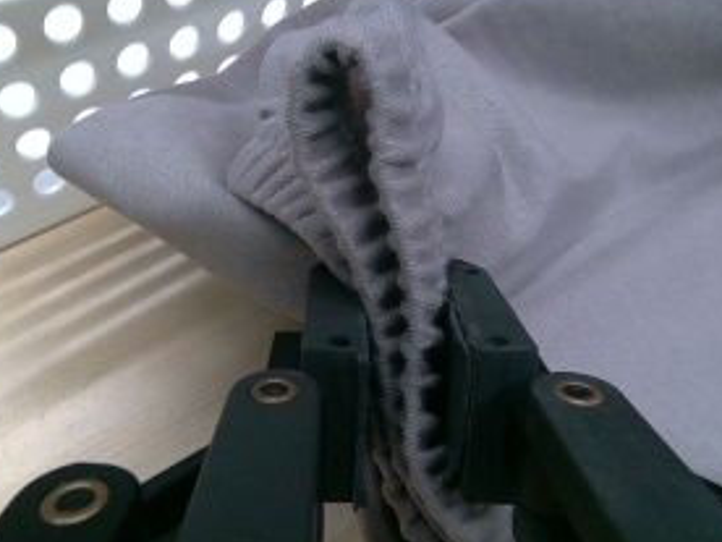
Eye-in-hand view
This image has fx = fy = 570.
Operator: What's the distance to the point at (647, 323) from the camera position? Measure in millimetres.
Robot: 141 millimetres
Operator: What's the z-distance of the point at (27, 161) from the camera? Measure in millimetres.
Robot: 148 millimetres
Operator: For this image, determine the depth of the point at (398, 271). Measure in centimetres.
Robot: 9.0 centimetres
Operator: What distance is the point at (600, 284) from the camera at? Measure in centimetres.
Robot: 14.7 centimetres
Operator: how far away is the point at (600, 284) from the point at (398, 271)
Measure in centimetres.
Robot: 7.9 centimetres
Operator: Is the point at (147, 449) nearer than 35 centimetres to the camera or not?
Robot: Yes
